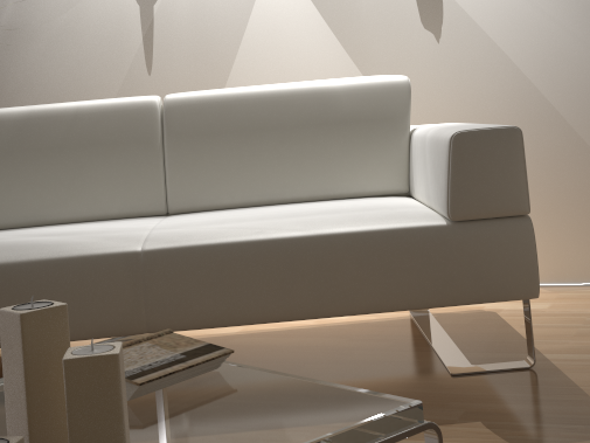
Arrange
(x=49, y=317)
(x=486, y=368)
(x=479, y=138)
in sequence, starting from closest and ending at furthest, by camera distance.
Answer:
(x=49, y=317), (x=479, y=138), (x=486, y=368)

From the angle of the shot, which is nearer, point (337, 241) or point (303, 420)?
point (303, 420)

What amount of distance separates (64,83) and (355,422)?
10.2ft

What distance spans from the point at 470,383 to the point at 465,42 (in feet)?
4.79

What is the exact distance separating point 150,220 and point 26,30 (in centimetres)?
183

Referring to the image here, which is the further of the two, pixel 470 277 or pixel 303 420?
pixel 470 277

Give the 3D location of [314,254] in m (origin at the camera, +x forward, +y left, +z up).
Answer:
(2.32, -0.04, -0.07)

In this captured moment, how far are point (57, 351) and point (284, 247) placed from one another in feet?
3.38

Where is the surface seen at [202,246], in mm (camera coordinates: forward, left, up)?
(2328, 207, -52)

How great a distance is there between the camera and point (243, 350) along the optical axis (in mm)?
2970

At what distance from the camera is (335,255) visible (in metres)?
2.32

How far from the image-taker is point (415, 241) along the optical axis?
233cm

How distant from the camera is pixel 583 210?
342 cm

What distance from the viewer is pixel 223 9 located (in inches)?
152

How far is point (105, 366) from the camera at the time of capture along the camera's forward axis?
4.08 ft

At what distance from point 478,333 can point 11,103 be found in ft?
7.71

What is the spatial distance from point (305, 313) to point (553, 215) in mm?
1414

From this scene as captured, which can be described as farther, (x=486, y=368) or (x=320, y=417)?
(x=486, y=368)

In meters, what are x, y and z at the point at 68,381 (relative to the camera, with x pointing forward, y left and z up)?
(1.24, 0.27, -0.18)

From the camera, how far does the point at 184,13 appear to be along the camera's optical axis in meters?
3.92

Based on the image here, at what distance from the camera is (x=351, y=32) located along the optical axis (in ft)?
12.0

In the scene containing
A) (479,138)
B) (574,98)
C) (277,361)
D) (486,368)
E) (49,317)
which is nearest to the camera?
(49,317)

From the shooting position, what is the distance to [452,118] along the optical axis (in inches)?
140
